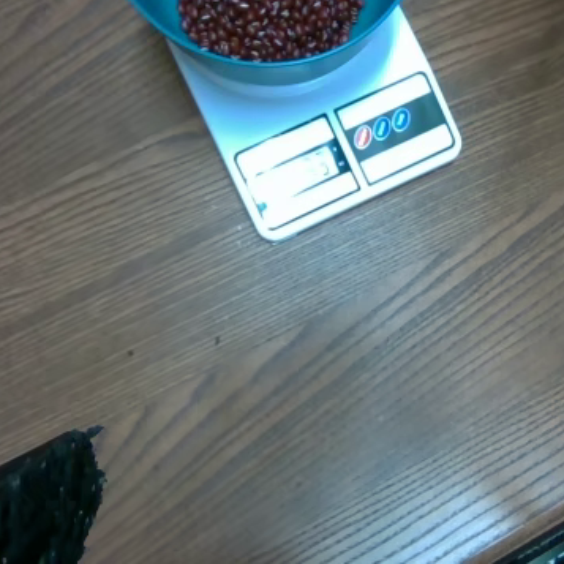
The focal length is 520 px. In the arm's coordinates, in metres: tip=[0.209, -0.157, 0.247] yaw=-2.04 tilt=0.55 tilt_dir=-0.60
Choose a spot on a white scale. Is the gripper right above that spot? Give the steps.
White scale: at (326, 139)
Where the gripper would land: (319, 363)
Error right in the picture ≈ 0.002 m
Error up in the picture ≈ 0.148 m
Picture right, in the arm's axes = (cos(yaw), sin(yaw)) = (cos(-2.04), sin(-2.04)) = (-0.452, -0.892)
Picture up, in the arm's axes = (-sin(yaw), cos(yaw)) = (0.892, -0.452)
Move = error right × picture right + error up × picture up = 0.002 × (-0.452, -0.892) + 0.148 × (0.892, -0.452) = (0.131, -0.069) m
New position = tip + move = (0.209, -0.157) + (0.131, -0.069) = (0.340, -0.226) m
Length of the move = √(0.131² + (-0.069)²) = 0.148 m
Lined up (within 0.02 m)? 0.148 ≥ 0.02, so no
